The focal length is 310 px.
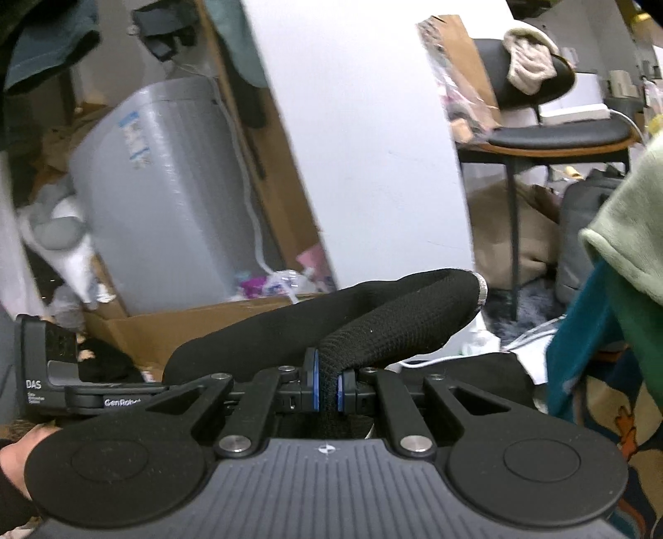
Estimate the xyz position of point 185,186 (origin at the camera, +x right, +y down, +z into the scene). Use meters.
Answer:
(-0.334, -0.223, 0.646)

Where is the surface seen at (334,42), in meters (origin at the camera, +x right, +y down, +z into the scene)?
(0.009, -0.341, 0.344)

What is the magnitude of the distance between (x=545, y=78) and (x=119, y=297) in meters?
1.464

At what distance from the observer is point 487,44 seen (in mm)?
643

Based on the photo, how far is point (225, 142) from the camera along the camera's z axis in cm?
77.2

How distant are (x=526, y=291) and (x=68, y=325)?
4.772 feet

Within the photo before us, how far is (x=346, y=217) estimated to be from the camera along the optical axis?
474 millimetres

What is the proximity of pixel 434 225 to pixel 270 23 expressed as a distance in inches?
16.09

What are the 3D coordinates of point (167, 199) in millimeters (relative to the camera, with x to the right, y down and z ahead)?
(-376, -192, 635)

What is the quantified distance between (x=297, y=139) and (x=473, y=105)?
0.303m

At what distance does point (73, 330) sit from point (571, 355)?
1332 millimetres

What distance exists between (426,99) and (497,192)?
1.722ft

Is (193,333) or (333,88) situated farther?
(193,333)

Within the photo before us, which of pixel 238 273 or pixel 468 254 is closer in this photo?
pixel 468 254

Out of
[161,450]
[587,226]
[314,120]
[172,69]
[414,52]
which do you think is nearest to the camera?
[161,450]

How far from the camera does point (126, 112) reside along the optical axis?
538 millimetres

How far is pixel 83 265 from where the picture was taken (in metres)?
0.757

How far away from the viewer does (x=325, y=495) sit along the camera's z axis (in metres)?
0.043

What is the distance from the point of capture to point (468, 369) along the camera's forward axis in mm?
468

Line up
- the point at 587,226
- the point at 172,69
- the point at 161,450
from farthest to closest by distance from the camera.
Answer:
the point at 172,69, the point at 587,226, the point at 161,450

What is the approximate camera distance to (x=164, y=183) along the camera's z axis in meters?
0.617

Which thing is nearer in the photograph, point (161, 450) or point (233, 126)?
point (161, 450)

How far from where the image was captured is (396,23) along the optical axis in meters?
0.312
